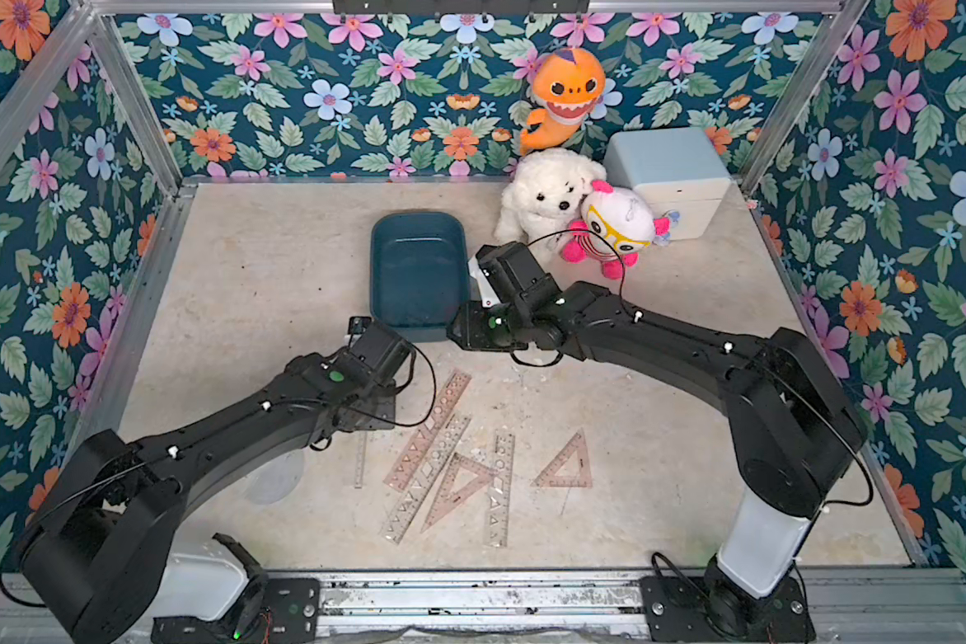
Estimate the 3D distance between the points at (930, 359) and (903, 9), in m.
0.498
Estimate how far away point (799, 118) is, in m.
1.108
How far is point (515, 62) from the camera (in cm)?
107.0
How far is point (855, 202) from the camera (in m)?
0.967
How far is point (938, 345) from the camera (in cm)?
82.0
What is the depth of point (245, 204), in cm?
119.5
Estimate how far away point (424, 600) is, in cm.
76.9
